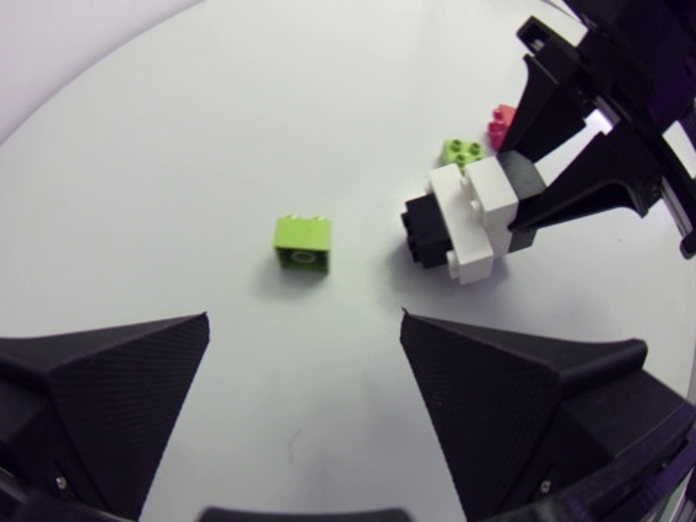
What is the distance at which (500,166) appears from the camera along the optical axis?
0.519 feet

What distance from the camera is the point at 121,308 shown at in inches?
7.23

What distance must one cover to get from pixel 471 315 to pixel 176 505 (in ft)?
0.705

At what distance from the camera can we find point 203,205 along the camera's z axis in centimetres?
22.2

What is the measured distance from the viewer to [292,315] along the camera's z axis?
192mm

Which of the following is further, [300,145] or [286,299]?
[300,145]

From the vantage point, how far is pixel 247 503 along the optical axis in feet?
0.463

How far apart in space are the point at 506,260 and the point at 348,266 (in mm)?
113

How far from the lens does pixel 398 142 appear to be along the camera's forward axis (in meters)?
0.257

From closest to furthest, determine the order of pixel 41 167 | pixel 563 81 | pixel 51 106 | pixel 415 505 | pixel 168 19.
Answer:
1. pixel 563 81
2. pixel 415 505
3. pixel 41 167
4. pixel 51 106
5. pixel 168 19

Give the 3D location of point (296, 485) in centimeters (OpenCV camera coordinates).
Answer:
(-2.3, 12.4, 14.9)

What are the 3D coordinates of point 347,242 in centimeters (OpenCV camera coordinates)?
(0.0, -1.2, 21.4)

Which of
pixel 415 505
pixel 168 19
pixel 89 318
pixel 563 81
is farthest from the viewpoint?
pixel 168 19

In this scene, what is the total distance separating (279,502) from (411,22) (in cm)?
53.8

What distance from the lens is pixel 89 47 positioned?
31.1 cm

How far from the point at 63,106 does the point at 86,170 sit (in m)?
0.189

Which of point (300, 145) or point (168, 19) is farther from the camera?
point (168, 19)

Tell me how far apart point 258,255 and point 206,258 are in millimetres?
36

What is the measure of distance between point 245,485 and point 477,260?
0.568 ft

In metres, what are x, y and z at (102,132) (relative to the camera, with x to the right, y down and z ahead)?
(-0.258, -0.134, 0.258)

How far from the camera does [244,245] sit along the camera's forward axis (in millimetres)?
209

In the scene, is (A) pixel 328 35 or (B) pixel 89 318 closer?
(B) pixel 89 318

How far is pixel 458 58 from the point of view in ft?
1.090
